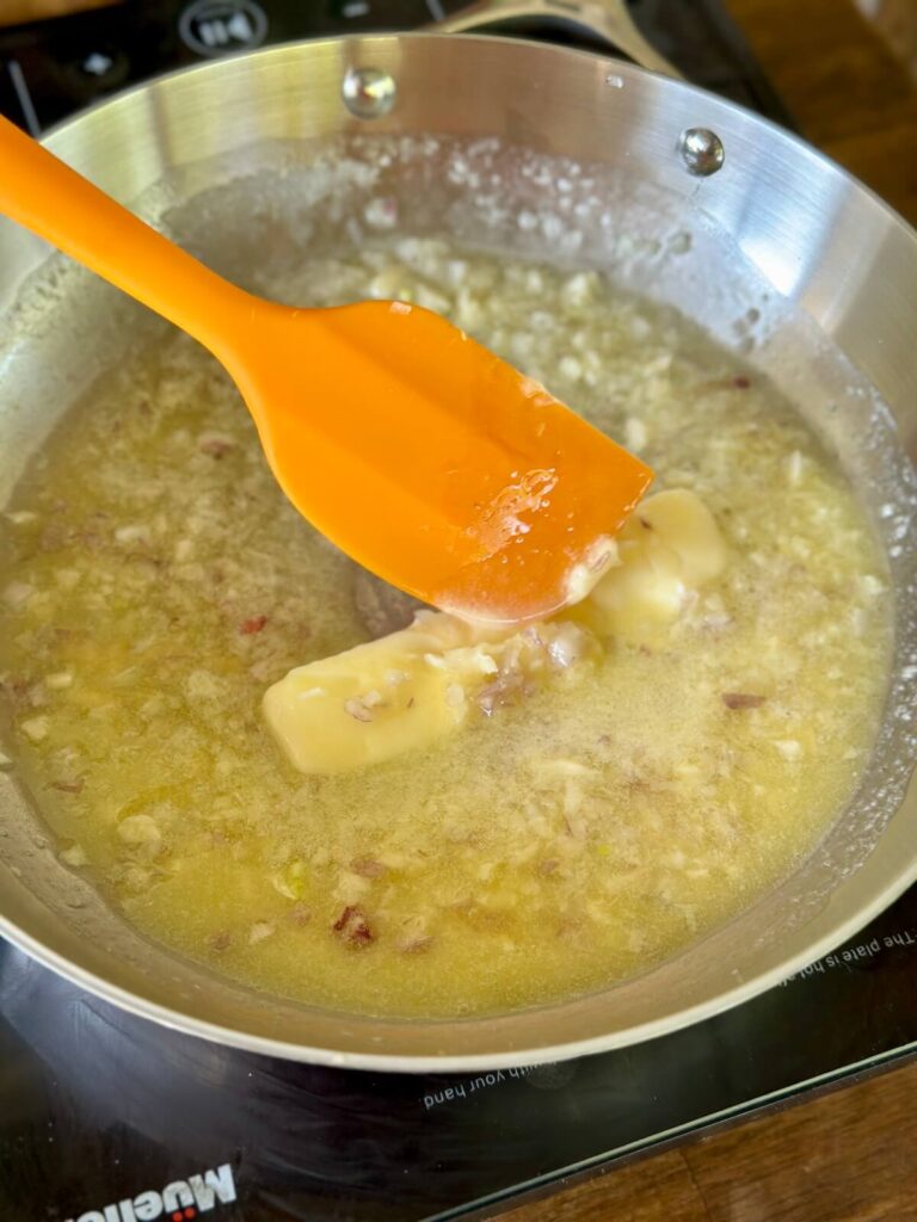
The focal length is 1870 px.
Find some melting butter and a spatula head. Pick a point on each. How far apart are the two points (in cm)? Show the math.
Melting butter: pixel (488, 658), depth ≈ 44.5 cm
Spatula head: pixel (431, 456), depth ≈ 44.7 cm
Difference across the image ≈ 5.0 cm
Depth difference = 44.7 − 44.5 = 0.2 cm
Total distance = √(difference across the image² + depth difference²) = √(5.0² + 0.2²) = 5.0 cm
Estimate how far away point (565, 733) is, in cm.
44.8
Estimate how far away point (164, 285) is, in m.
0.437
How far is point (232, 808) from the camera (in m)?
0.433
